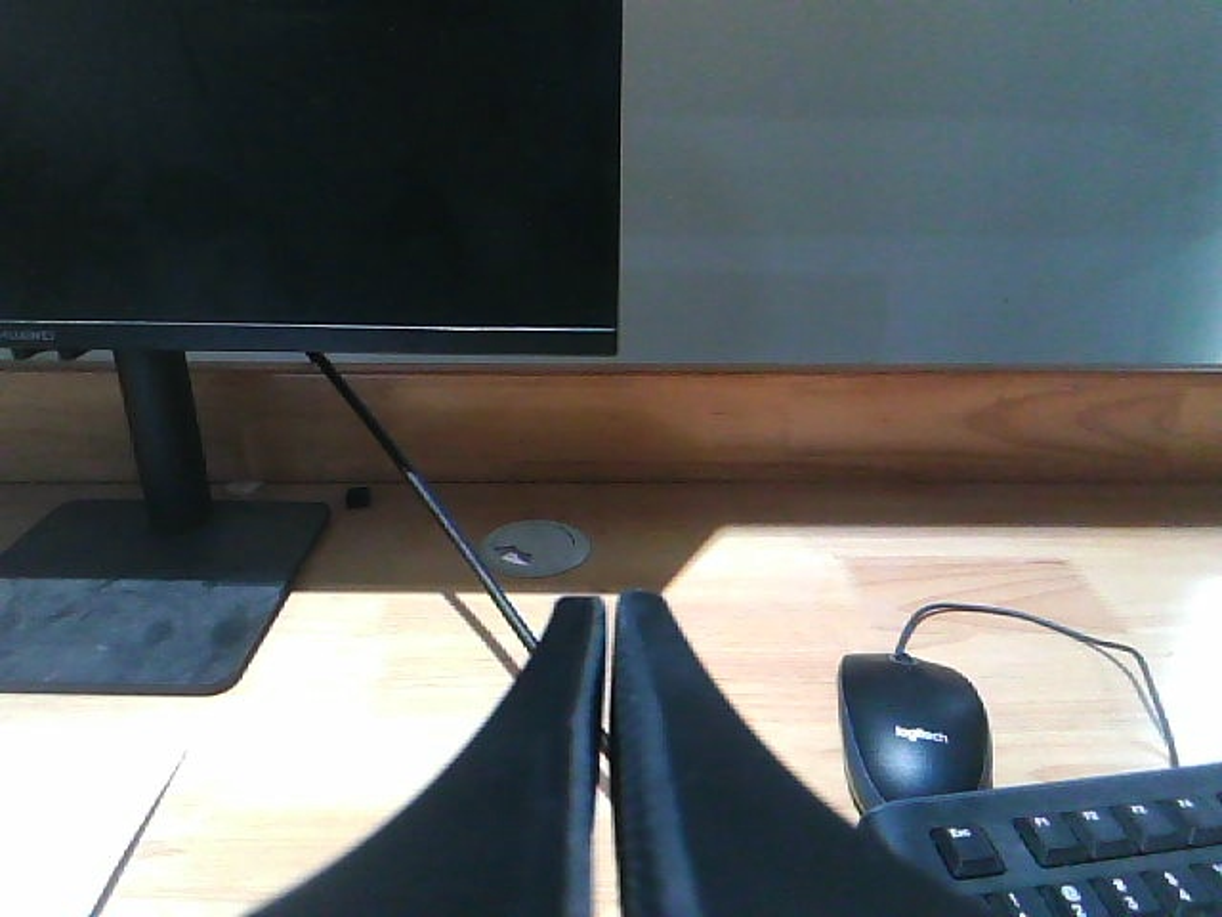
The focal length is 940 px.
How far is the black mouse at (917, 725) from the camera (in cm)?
40.1
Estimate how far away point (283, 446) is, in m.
0.647
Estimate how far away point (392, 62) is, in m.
0.397
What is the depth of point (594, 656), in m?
0.099
